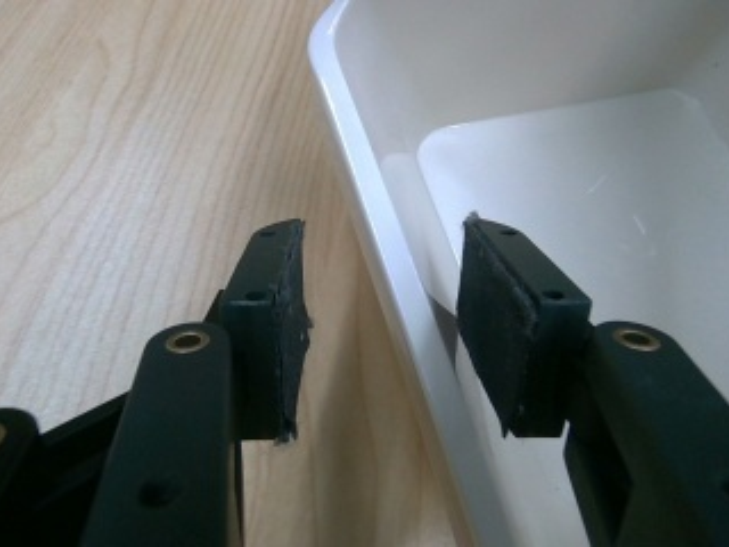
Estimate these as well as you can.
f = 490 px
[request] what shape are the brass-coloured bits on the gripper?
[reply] small round rings
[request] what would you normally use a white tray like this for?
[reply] it's normally used for holding or carrying things.
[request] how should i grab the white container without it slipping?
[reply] pinch it firmly by the rim and lift it slowly while keeping it level.
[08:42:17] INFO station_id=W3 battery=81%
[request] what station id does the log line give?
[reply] W3
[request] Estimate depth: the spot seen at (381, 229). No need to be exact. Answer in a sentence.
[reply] The spot seen at (381, 229) is at a depth of 9 centimeters.
